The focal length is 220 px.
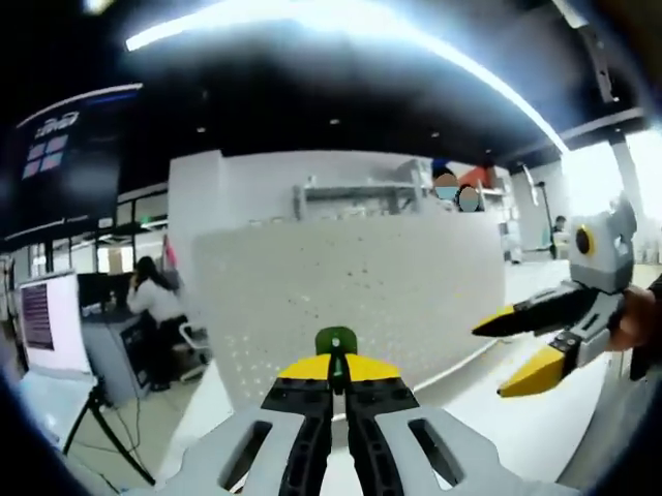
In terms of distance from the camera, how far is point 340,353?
4.55 inches

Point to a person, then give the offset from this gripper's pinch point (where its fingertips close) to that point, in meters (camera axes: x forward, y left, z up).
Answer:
(155, 300), offset (1.256, 1.523, -0.358)

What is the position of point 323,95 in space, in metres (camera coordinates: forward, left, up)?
(1.896, 0.120, 1.661)

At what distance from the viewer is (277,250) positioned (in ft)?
1.050

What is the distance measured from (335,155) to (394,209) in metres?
1.178

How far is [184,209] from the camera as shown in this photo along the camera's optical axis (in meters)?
2.184

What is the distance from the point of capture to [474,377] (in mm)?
357

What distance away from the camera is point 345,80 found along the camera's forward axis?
170.9 centimetres

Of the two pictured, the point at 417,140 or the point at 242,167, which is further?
the point at 417,140

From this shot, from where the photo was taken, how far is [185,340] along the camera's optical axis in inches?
55.25

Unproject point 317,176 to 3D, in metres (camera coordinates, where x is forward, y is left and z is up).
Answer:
(2.869, 0.239, 1.038)

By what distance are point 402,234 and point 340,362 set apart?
0.314 m

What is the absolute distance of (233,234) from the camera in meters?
0.301

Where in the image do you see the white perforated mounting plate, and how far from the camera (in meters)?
(352,289), 0.352 meters

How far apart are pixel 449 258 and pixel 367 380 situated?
0.411 meters

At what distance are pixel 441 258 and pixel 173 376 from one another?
2314 millimetres

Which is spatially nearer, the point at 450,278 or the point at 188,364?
the point at 450,278

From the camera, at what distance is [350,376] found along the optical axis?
0.271 ft

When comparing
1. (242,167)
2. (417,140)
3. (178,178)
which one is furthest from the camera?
(417,140)
